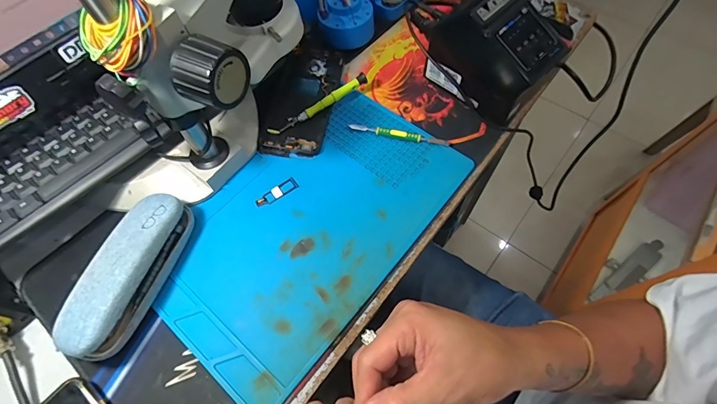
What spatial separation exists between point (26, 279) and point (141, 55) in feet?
0.947

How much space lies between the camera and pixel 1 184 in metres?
0.357

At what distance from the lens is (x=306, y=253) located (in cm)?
37.7

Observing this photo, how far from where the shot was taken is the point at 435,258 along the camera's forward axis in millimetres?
523

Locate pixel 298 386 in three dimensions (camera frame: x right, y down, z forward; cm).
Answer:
(-5.3, 16.3, 32.1)

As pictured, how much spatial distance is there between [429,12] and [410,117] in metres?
0.135

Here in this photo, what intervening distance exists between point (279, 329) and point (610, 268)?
27.70 inches

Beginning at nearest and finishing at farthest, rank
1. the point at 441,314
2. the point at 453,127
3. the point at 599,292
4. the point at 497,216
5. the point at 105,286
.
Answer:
1. the point at 441,314
2. the point at 105,286
3. the point at 453,127
4. the point at 599,292
5. the point at 497,216

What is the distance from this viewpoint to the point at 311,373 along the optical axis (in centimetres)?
32.7

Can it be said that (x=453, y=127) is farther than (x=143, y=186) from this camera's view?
Yes

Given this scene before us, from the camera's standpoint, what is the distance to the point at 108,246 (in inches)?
13.56

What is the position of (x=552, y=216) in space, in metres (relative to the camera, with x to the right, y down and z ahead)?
(0.624, 0.048, 1.166)

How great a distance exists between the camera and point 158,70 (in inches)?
11.43

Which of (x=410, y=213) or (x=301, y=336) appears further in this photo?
(x=410, y=213)

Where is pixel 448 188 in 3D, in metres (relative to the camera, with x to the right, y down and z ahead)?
(0.101, -0.015, 0.404)

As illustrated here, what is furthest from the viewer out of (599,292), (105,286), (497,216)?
(497,216)

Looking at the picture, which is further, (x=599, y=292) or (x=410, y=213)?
(x=599, y=292)

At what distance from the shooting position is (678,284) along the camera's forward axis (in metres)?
0.352

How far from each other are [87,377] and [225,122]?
0.286m

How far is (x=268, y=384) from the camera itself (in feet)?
1.054

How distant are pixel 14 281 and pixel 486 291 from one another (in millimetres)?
549

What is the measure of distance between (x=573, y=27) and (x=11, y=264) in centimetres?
76.2

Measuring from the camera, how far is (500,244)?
111.4 cm
